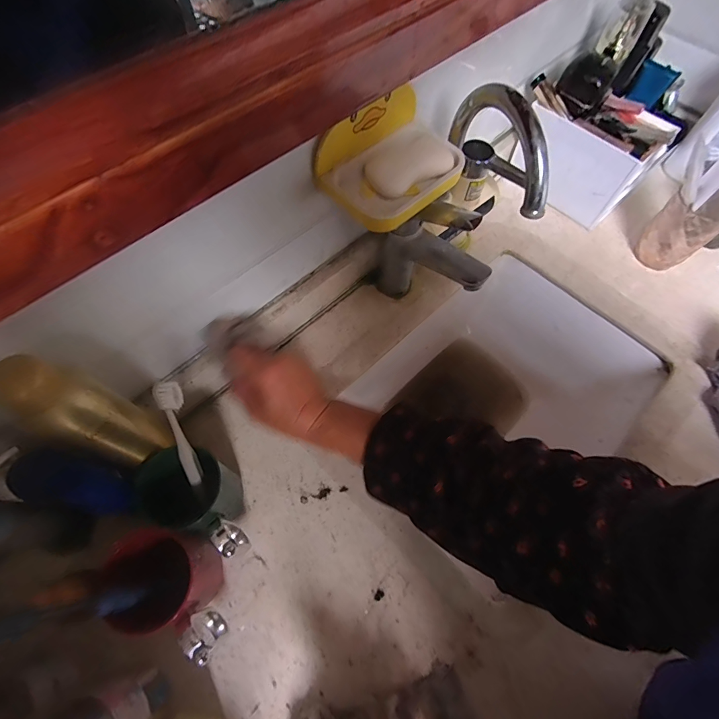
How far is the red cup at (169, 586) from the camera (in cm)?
35.2
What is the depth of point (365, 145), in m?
0.345
